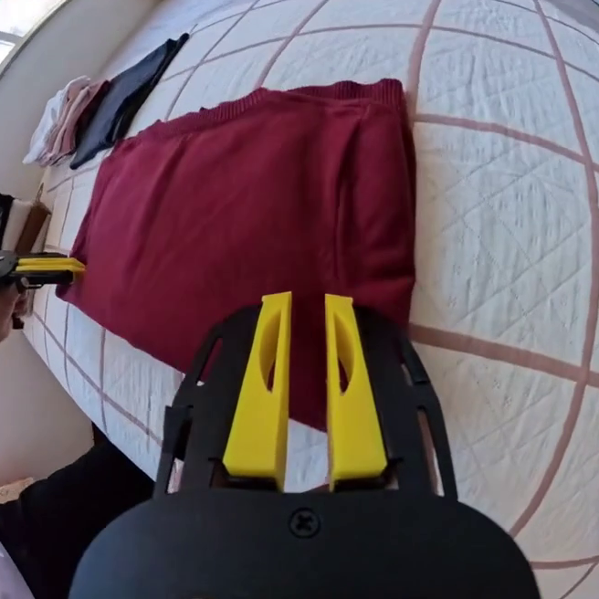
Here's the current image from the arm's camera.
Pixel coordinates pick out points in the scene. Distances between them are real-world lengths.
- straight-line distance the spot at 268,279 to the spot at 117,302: 19.1 cm.
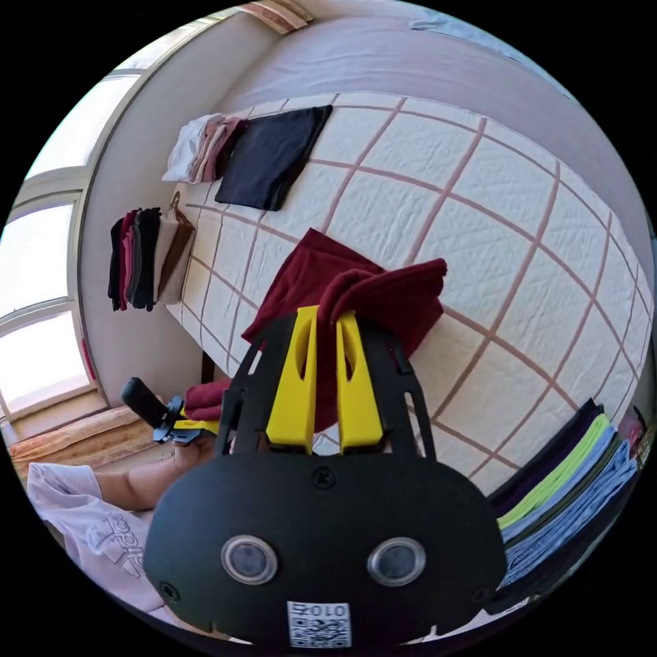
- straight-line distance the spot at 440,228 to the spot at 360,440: 32.1 cm.
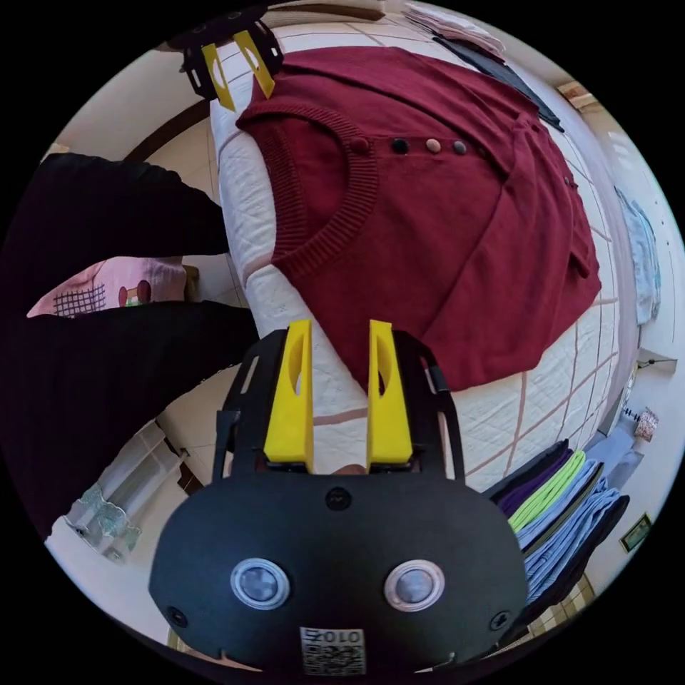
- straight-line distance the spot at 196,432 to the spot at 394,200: 127.3 cm.
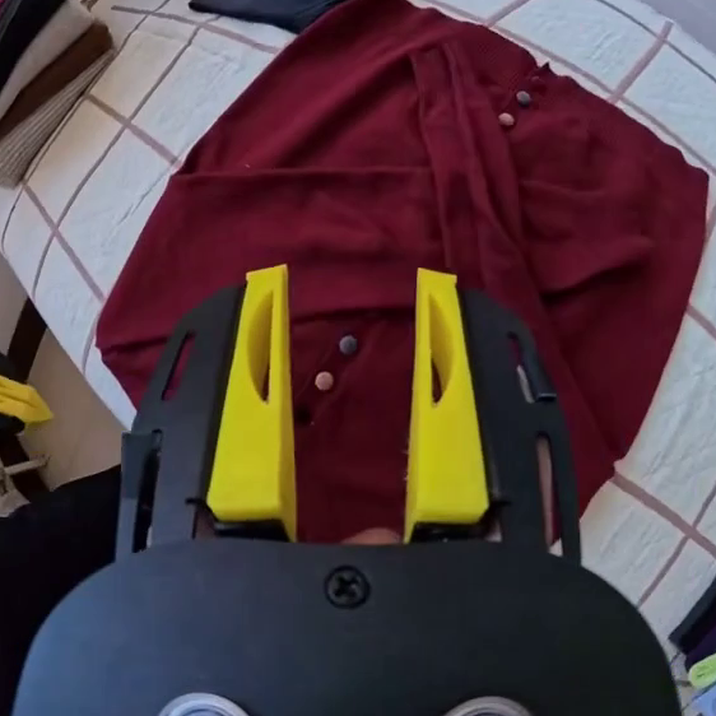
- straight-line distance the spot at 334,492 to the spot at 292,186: 27.6 cm.
